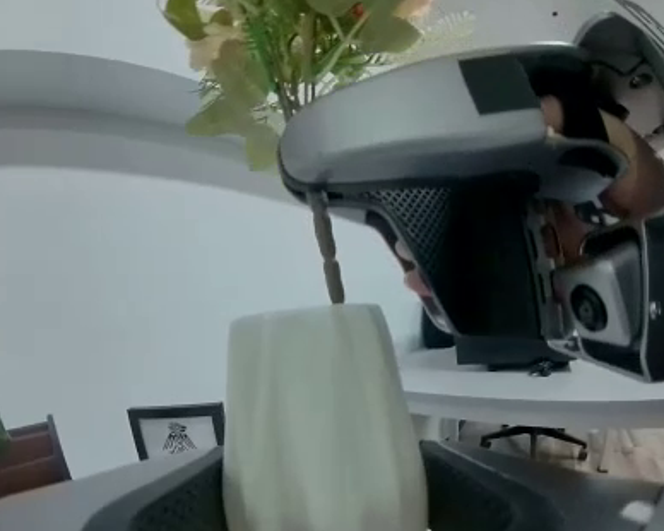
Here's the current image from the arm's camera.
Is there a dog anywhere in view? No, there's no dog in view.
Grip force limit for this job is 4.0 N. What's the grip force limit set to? 4.0 N
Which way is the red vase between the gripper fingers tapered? It's not red, it's pale whitish-green
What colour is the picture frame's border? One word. Black
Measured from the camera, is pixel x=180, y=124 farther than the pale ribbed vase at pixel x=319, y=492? Yes.
